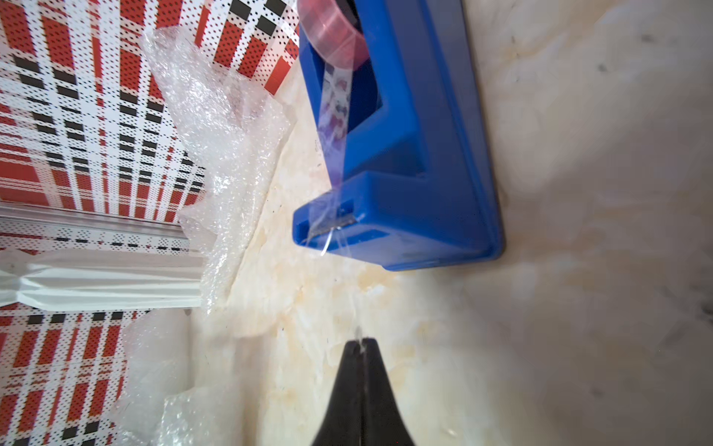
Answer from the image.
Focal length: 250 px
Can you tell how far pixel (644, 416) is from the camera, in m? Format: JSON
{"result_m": 0.068}
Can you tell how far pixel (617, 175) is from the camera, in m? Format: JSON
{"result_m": 0.079}
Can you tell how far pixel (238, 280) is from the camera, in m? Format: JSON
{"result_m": 0.366}
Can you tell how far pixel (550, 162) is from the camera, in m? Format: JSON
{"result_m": 0.093}
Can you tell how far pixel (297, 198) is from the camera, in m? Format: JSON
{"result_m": 0.259}
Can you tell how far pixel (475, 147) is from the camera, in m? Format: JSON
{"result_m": 0.095}
